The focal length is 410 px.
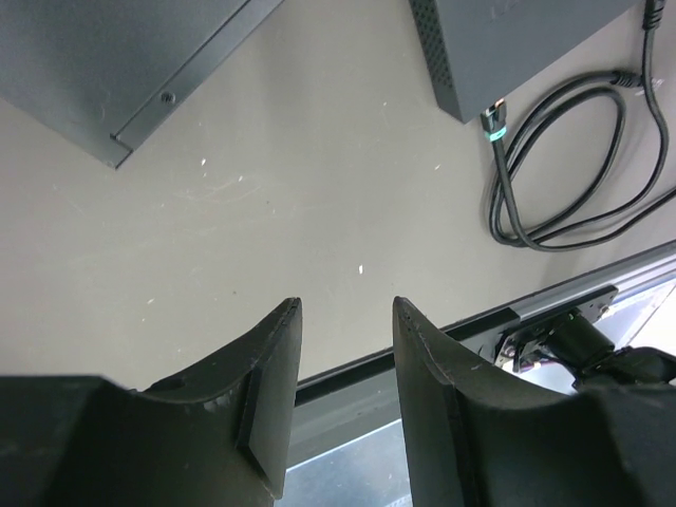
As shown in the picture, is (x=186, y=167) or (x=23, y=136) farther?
(x=186, y=167)

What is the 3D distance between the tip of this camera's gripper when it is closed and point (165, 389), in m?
0.086

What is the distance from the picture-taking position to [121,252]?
211 mm

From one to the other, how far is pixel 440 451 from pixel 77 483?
2.19 inches

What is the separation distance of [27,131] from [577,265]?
50.7 centimetres

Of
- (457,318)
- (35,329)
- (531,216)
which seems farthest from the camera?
(457,318)

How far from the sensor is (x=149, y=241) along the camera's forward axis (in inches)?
8.43

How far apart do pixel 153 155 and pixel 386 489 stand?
672mm

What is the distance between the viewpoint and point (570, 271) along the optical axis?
0.475m

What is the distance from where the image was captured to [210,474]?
2.40 inches

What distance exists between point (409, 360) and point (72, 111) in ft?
0.457

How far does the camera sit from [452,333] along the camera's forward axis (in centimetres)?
43.9

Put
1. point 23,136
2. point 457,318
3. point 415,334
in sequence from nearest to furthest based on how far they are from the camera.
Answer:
1. point 415,334
2. point 23,136
3. point 457,318

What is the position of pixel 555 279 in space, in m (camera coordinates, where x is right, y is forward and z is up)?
(0.242, 0.469, -0.029)

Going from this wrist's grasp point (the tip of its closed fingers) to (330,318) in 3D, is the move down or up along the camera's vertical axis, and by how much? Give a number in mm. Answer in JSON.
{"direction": "down", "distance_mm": 32}

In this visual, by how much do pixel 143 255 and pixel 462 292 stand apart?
0.282m

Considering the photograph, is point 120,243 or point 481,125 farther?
point 481,125

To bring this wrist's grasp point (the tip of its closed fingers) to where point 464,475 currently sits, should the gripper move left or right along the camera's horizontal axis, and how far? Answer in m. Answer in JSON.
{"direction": "right", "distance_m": 0.018}

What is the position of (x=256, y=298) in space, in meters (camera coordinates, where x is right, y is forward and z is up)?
(-0.058, 0.276, -0.029)

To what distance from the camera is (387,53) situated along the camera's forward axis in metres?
0.206

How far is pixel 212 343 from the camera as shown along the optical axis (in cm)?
28.6

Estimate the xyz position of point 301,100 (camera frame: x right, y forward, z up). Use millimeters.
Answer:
(-21, 202, 75)

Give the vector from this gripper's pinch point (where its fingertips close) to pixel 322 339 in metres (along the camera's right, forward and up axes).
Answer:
(-0.018, 0.191, -0.051)

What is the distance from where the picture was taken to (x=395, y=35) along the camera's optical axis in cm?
20.2

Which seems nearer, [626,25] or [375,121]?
[375,121]

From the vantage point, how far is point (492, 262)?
1.253 feet

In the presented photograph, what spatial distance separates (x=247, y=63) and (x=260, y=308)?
0.528 feet
